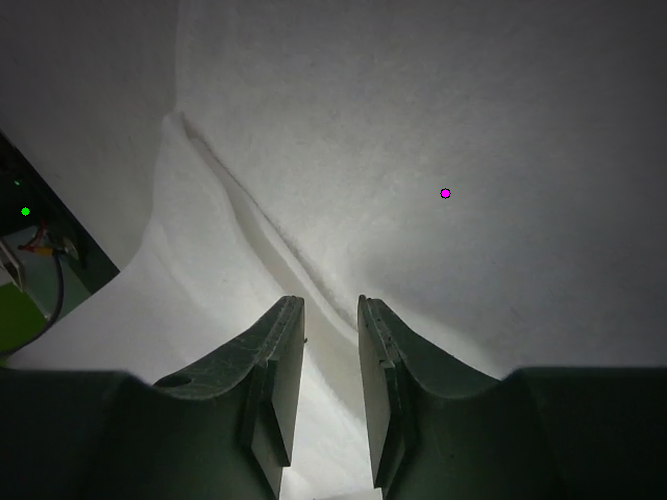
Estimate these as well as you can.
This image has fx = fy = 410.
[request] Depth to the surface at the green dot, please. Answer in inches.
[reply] Around 18 inches.
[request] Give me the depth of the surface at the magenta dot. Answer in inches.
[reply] Around 5 inches.
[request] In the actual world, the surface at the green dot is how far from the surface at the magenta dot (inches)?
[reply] Around 19 inches.
